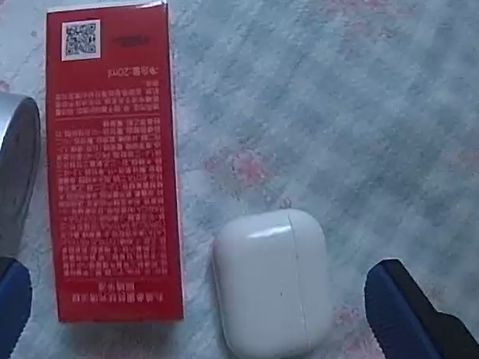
Horizontal direction for moving the white earbud case at pixel (272, 284) to the red box at pixel (117, 168)? (left/right)
Left
To get the red box at pixel (117, 168) onto the white earbud case at pixel (272, 284), is the required image direction down or up?
Down
Is the red box at pixel (117, 168) less than 6 cm wide? Write 1 for yes and 0 for no.
1
